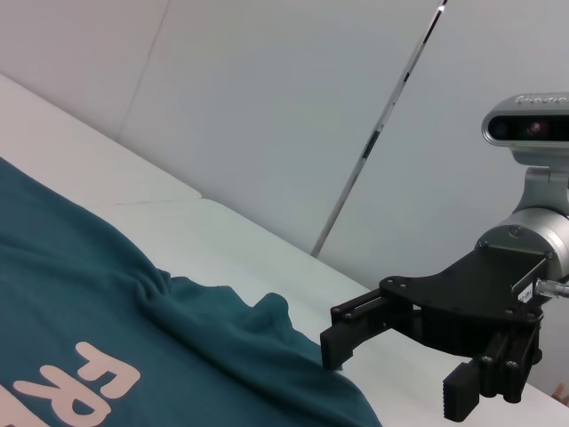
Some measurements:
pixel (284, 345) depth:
43.2 cm.
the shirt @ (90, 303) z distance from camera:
40.4 cm.
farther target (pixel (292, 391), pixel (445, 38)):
Pixel (445, 38).
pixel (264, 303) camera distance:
48.0 cm.
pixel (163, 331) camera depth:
41.5 cm.
